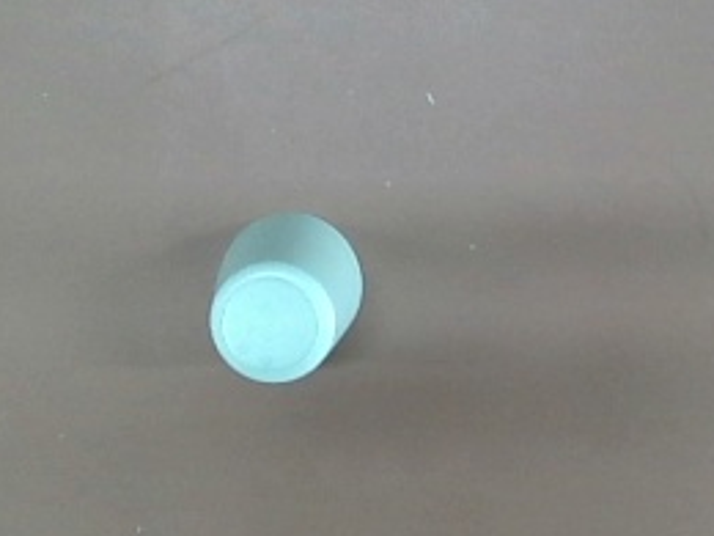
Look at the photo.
**With the gripper opened to 10 centimeters, will the light blue cup located at (x=286, y=298) fit between the fingers?**
Yes

